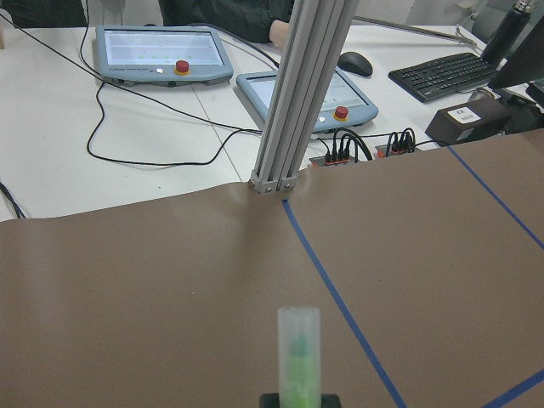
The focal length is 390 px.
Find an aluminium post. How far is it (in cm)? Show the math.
Location: (294, 93)
Opposite edges: (275, 85), (322, 101)
Apparent size = sqrt((322 - 275)^2 + (101 - 85)^2) = 50 px
True size: about 6.5 cm
Depth = focal length * true size / apparent size = 390 * 6.5 / 50 = 50.7 cm
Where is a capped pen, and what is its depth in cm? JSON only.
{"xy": [299, 354], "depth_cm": 14.9}
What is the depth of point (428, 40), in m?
1.384
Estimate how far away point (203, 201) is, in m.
0.564
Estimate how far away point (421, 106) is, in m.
1.073
